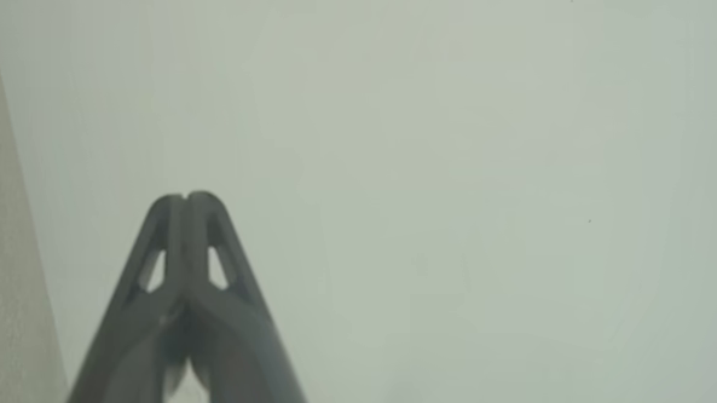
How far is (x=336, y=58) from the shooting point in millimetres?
621

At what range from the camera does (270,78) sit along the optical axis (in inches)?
24.23

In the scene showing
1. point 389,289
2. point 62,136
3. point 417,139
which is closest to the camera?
point 62,136

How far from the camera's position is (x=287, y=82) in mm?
624

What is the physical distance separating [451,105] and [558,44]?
0.121 metres

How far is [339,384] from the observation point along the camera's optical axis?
94.7cm

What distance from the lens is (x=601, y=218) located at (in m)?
0.814

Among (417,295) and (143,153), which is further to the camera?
(417,295)

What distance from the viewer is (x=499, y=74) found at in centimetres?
67.6

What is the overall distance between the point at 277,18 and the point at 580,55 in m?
0.325

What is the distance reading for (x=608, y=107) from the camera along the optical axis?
0.726 m

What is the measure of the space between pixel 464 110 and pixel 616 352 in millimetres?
460

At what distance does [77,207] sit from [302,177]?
27.2cm

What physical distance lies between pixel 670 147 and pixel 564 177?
12.1 centimetres

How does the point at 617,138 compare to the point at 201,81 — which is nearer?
the point at 201,81

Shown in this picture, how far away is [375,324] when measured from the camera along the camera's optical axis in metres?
0.878

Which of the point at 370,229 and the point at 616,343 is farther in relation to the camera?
the point at 616,343

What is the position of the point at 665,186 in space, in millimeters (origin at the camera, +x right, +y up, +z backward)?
(360, 20, -806)

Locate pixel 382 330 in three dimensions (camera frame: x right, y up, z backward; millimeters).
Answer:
(30, -184, -885)

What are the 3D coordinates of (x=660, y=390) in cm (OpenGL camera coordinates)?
(43.3, -27.5, -99.3)

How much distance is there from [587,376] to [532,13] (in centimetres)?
55.8

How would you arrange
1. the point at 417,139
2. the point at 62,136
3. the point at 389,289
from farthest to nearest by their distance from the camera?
the point at 389,289, the point at 417,139, the point at 62,136

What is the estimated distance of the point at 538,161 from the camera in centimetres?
75.5
